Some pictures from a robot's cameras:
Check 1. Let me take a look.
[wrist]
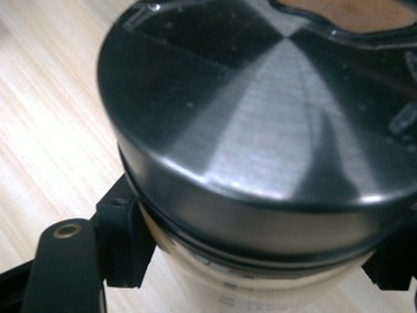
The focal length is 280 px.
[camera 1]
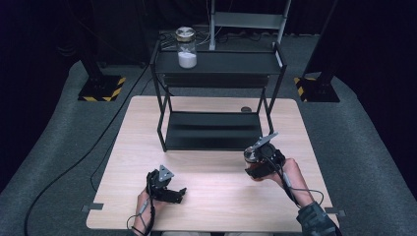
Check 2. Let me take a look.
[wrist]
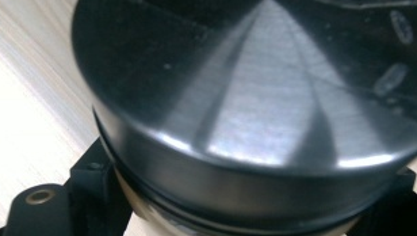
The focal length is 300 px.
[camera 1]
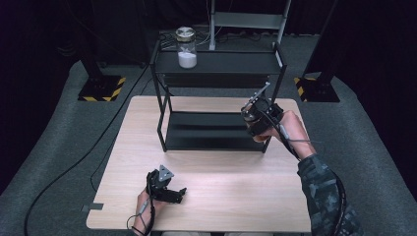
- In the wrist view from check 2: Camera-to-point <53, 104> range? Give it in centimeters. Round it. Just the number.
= 35
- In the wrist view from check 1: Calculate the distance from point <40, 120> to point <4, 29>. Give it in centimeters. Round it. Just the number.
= 13
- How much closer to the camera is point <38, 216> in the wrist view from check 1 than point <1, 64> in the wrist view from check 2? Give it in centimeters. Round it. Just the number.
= 5
